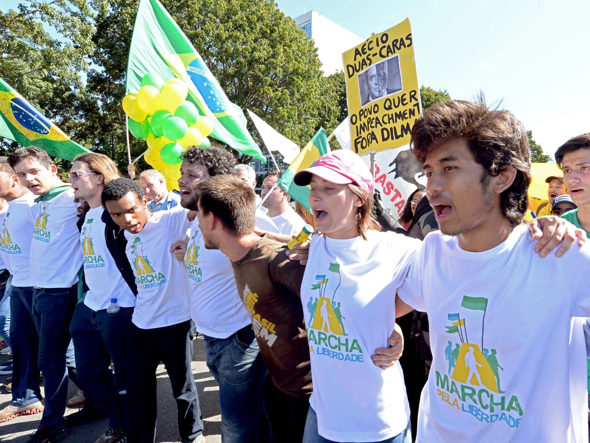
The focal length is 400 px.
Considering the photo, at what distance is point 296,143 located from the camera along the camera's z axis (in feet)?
61.1

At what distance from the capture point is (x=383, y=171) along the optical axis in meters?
4.09

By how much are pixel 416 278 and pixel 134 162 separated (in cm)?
501

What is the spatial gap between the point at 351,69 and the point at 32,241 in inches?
145

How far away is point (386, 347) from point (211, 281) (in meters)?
1.35

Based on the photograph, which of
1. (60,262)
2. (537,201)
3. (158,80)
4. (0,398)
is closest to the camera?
(60,262)

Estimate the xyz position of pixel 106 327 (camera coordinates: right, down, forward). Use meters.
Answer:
(-1.45, 0.81, 3.04)

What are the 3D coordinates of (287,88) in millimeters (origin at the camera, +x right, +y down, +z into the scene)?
(-362, -6150, 18312)

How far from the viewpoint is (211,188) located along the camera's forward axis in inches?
90.5

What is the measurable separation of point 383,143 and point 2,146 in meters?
18.9

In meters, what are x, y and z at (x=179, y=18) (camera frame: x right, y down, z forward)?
(-4.57, -8.00, 15.63)

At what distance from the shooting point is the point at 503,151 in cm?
131

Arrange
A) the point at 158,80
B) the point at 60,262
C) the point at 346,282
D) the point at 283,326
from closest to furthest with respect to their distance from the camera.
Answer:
the point at 346,282 < the point at 283,326 < the point at 60,262 < the point at 158,80

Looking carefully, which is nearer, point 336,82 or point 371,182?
point 371,182

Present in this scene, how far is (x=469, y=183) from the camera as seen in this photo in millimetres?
1320

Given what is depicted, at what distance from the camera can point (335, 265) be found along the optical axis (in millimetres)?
1756

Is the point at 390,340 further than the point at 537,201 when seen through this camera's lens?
No

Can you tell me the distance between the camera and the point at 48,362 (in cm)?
348

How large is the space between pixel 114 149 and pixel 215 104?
17.5m

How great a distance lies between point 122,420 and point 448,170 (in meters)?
3.31

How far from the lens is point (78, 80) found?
13.9 m

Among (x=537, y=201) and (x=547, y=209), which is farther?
(x=537, y=201)

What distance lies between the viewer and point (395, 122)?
3942 mm
